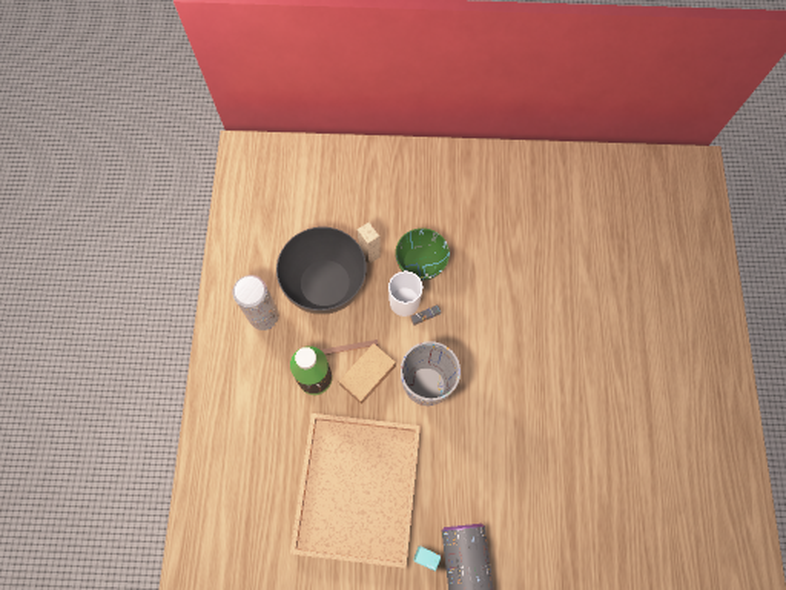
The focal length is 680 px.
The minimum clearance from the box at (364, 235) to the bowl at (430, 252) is 2.7 cm.
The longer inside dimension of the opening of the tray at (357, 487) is 19.9 cm.
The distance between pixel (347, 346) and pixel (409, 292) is 14.3 cm.
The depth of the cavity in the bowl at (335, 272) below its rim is 7.2 cm.
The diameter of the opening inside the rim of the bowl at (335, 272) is 14.5 cm.
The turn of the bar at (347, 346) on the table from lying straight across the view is 11°.
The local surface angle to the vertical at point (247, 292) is 90°.
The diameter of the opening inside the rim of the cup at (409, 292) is 5.3 cm.
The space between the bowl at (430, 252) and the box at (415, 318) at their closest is 4.5 cm.
